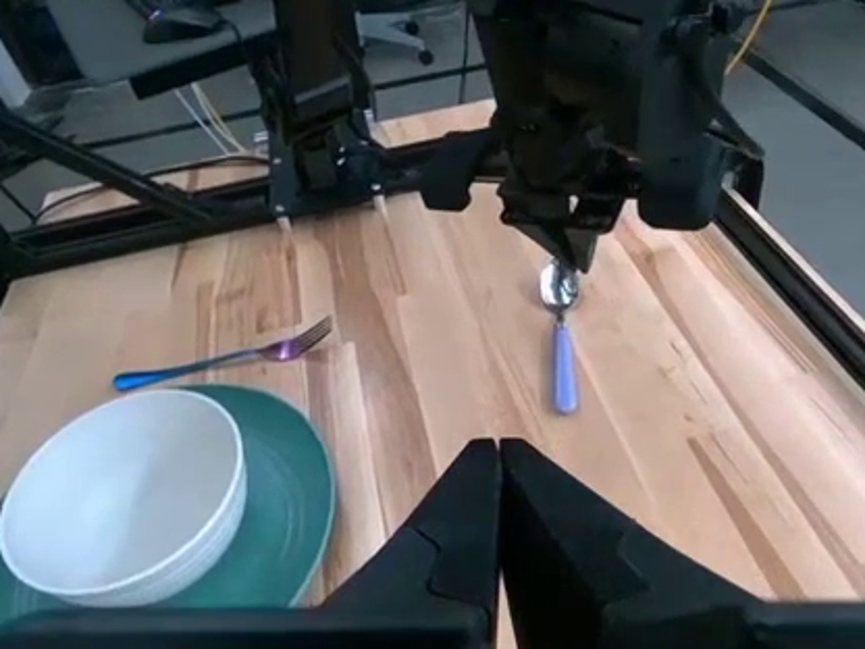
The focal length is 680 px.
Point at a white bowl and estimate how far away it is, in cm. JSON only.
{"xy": [123, 504], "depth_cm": 47.2}
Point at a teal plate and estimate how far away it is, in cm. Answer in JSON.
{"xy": [263, 575], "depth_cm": 43.1}
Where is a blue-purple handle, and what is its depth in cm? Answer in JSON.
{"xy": [566, 379], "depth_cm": 53.0}
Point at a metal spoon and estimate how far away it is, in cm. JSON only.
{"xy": [558, 288], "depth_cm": 60.1}
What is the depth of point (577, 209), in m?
0.451
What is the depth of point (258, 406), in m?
0.524
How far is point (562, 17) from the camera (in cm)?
34.3
